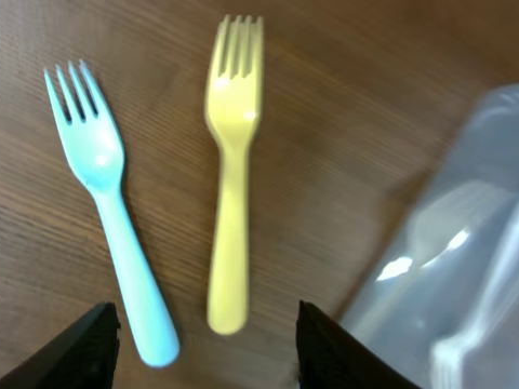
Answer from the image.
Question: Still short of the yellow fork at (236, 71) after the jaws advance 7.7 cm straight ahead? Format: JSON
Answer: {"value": true}

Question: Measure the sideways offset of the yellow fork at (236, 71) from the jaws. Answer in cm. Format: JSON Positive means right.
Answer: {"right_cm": 1.3}

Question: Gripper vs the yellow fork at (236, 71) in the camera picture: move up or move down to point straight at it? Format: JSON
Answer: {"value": "up"}

